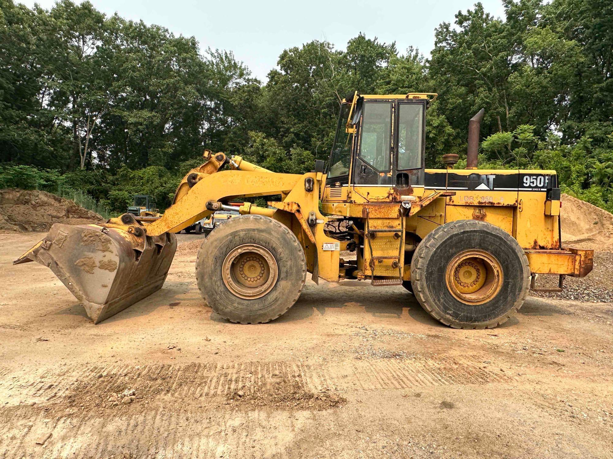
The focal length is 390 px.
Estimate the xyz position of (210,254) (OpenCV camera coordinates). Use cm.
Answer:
(-127, 33, 521)

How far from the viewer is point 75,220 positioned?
68.8 feet

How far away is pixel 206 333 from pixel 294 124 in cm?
2885

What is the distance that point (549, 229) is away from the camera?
18.6 ft

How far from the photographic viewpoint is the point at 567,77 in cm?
2242

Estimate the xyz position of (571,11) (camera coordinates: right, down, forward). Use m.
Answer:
(16.02, -13.20, 23.70)

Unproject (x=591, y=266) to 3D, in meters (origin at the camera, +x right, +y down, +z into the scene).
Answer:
(3.92, 0.52, 5.41)

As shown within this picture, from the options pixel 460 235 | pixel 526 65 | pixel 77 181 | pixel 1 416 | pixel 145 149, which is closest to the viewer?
pixel 1 416

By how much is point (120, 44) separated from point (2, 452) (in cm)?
3926

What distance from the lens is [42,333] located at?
4.56 m

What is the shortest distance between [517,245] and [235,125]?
3527cm

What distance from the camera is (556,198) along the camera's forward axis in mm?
5586

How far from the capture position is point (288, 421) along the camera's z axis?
9.36 ft

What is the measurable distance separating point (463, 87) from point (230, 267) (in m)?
26.4

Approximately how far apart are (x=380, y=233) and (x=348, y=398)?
282 cm

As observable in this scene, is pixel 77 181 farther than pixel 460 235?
Yes

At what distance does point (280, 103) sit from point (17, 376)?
103 feet

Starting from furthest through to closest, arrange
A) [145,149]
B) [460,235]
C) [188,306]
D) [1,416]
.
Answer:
[145,149] > [188,306] > [460,235] > [1,416]

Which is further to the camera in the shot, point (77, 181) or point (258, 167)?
point (77, 181)

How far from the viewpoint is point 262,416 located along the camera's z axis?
291 cm

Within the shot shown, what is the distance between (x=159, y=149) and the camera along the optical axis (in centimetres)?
3497

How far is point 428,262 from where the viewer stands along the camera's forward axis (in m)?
5.11
